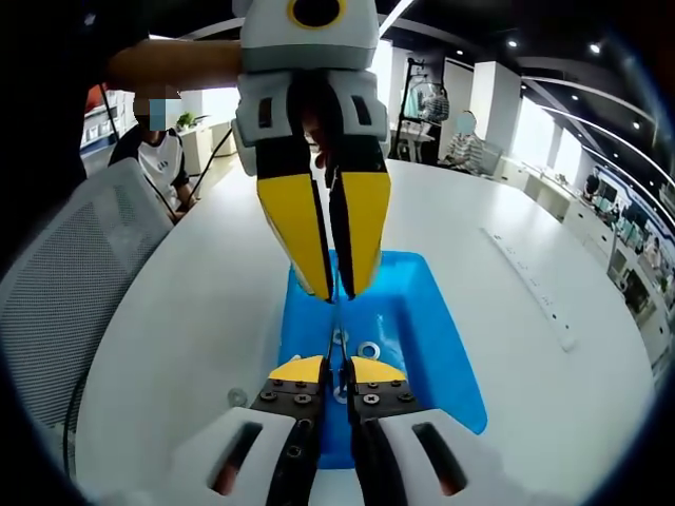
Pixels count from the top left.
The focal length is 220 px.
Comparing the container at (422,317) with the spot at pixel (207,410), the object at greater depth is the container at (422,317).
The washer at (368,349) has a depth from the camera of eighteen centimetres.
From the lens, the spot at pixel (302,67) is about nine centimetres away.
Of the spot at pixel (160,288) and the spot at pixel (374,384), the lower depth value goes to the spot at pixel (374,384).
